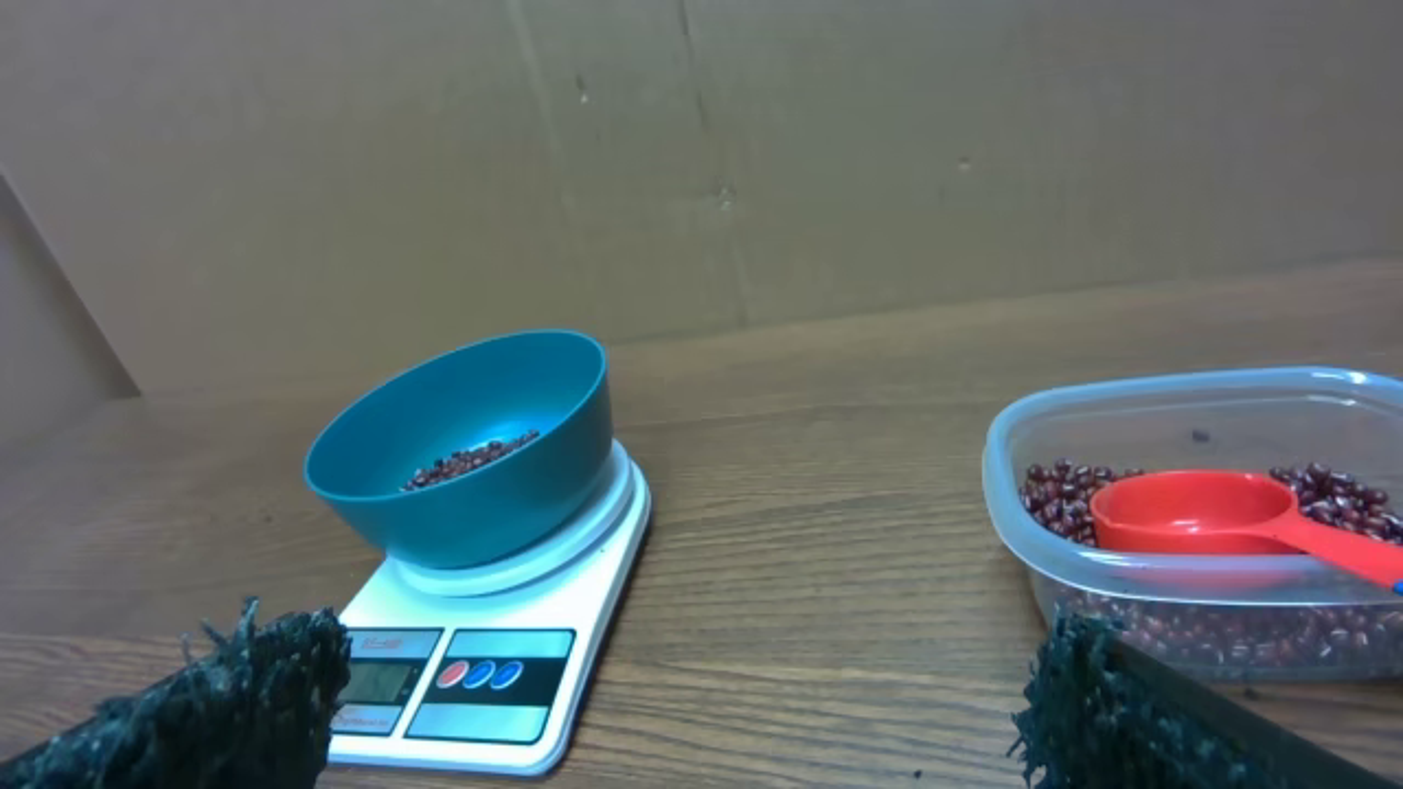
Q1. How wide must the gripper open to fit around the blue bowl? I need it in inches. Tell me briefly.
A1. The width of the blue bowl is 5.4 inches.

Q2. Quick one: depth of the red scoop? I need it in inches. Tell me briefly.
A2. The red scoop appears at a camera distance of 11.0 inches.

